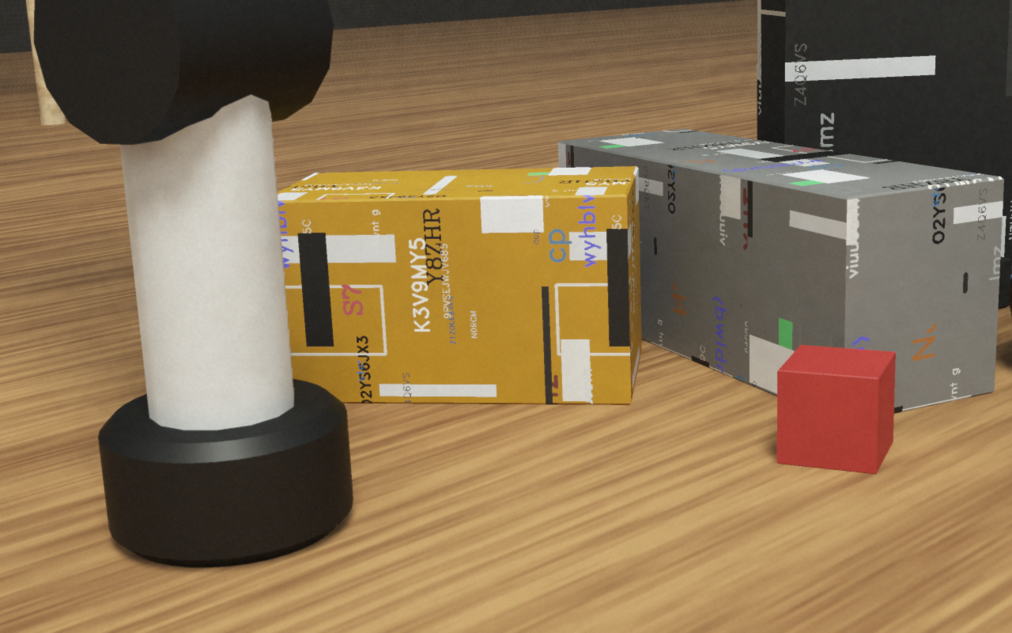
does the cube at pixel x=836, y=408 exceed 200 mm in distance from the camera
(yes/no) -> yes
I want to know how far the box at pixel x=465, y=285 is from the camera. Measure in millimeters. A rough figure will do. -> about 486 mm
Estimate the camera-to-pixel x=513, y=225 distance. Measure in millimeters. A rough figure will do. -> about 478 mm
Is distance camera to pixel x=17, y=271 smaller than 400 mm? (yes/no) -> no
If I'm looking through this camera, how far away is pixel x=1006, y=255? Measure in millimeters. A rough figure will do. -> about 615 mm
